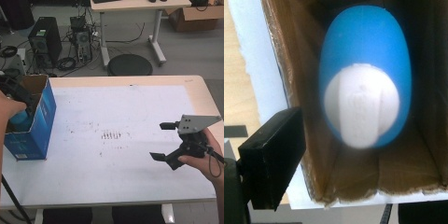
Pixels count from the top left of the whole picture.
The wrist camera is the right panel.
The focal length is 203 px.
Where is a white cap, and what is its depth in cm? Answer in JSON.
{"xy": [363, 79], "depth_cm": 8.0}
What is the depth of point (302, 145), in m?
0.100
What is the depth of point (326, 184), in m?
0.154
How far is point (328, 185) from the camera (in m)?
0.154
